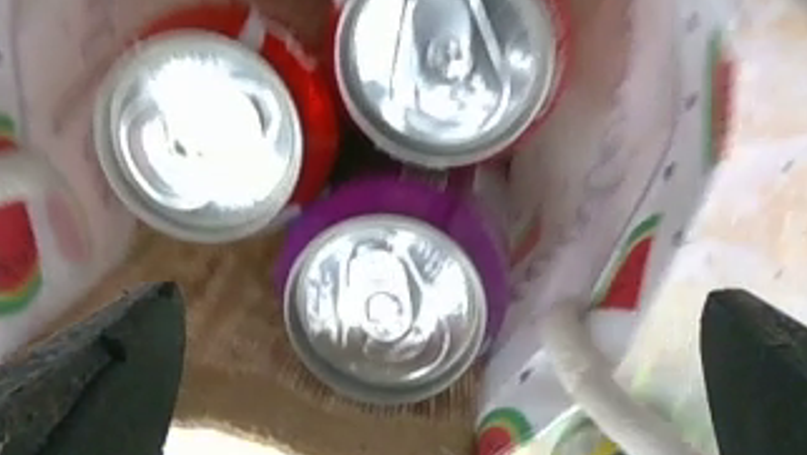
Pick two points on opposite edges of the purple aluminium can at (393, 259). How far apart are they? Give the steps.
Actual size ≈ 6.3 cm
Opposite edges: (393, 172), (393, 403)
Apparent size = 403 − 172 = 231 px
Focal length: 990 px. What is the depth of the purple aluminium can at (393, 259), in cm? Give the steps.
Distance from the camera = focal length × actual size / apparent size = 990 × 6.3 / 231 = 27.0 cm
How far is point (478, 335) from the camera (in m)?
0.266
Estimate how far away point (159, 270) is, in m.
0.294
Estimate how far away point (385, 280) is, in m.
0.262
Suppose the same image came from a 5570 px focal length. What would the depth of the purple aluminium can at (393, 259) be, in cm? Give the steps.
Distance from the camera = focal length × actual size / apparent size = 5570 × 6.3 / 231 = 151.9 cm
